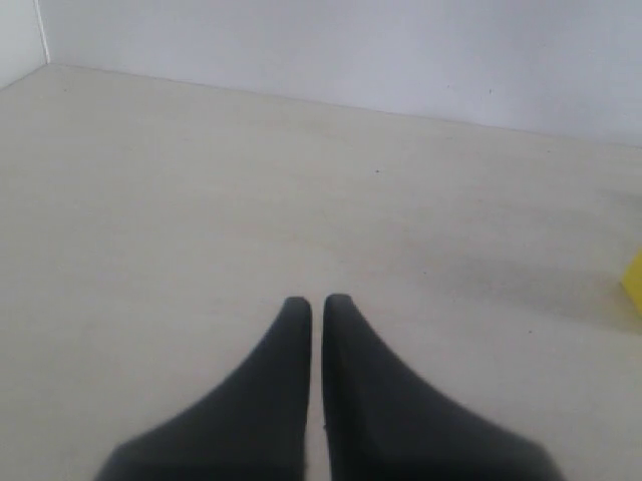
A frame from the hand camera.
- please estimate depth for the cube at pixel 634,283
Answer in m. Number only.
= 0.406
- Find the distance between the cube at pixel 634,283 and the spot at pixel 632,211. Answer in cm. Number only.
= 13.5
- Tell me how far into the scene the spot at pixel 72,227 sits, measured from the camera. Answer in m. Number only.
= 0.421
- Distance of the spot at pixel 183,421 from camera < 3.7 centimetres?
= Nope
